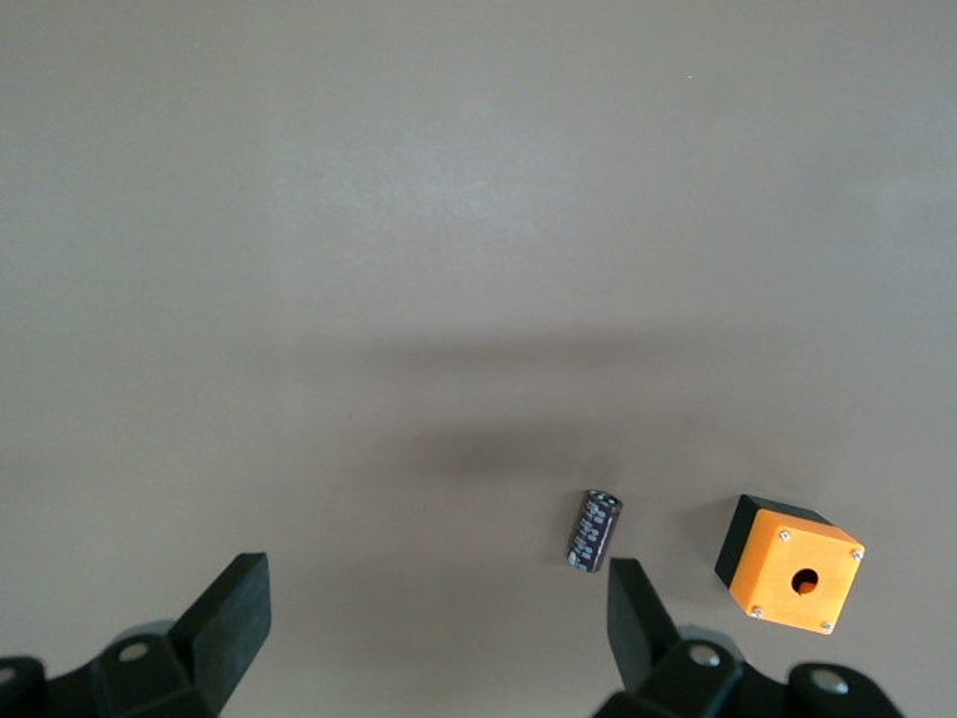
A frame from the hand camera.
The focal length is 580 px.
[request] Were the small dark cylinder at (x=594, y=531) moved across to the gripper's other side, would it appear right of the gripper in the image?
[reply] no
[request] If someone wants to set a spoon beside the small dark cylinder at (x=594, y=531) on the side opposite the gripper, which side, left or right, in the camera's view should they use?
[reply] right
